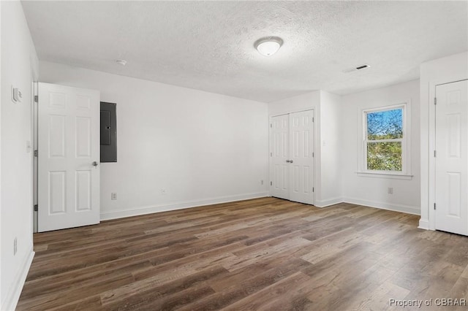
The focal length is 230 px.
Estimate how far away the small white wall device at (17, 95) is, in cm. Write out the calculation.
Edges: (17, 87), (17, 102)
Actual size ≈ 12.1 cm
Size in the image = 102 − 87 = 15 px
Depth = focal length × actual size / size in the image = 230 × 12.1 / 15 = 185.5 cm
